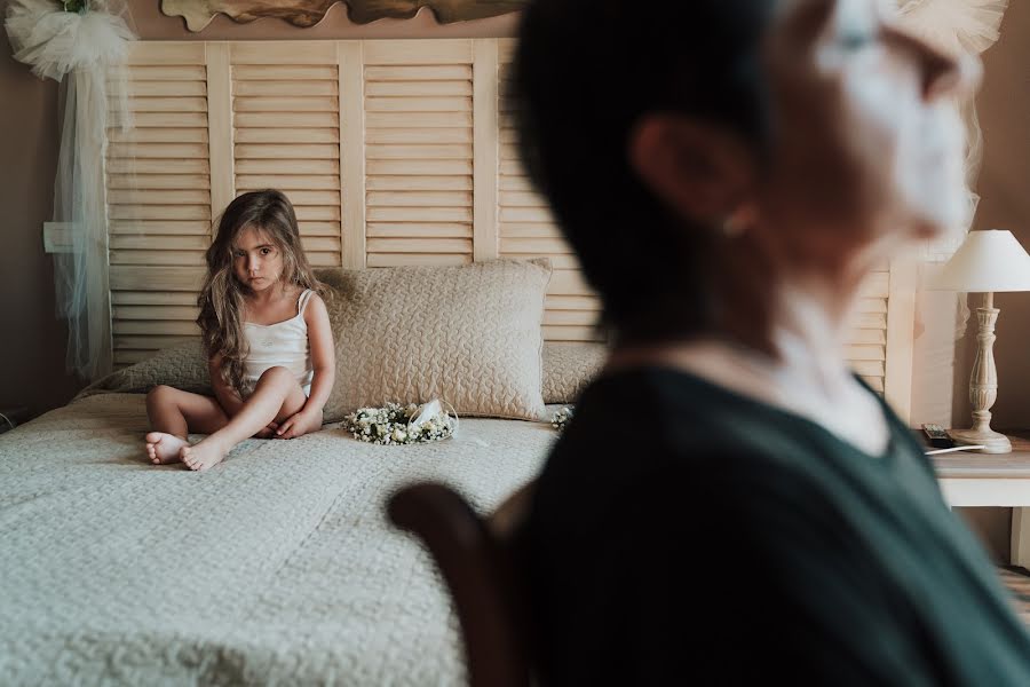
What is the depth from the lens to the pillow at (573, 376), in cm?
256.8
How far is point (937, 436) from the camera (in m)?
2.449
